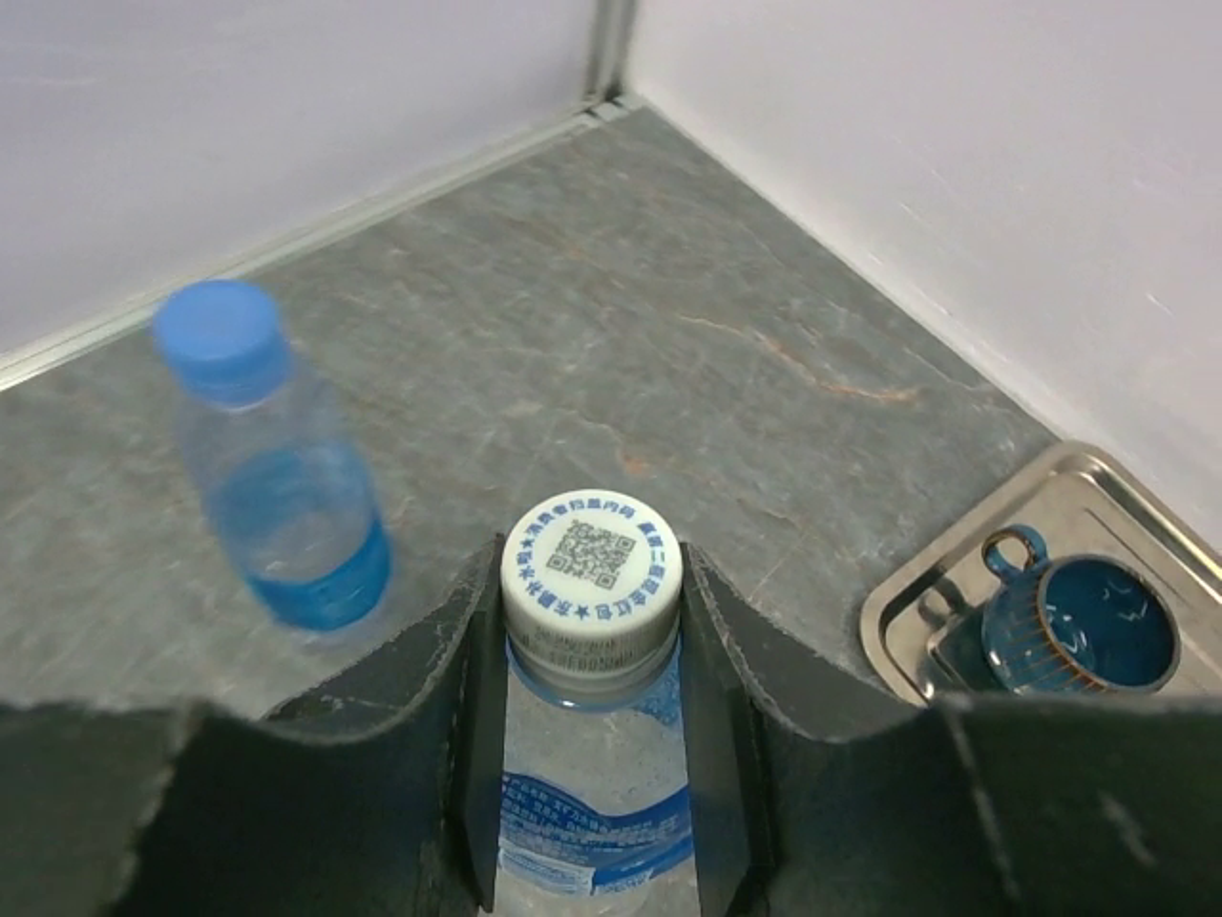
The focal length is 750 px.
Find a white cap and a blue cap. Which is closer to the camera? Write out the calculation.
White cap: at (592, 564), depth: about 11.9 cm
Blue cap: at (218, 333), depth: about 19.9 cm
Compare the depths: 11.9 < 19.9
Closer to the camera: white cap
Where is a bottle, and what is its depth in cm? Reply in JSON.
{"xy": [270, 453], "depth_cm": 23.2}
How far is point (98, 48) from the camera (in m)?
0.399
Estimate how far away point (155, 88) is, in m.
0.433
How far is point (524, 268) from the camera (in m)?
0.530
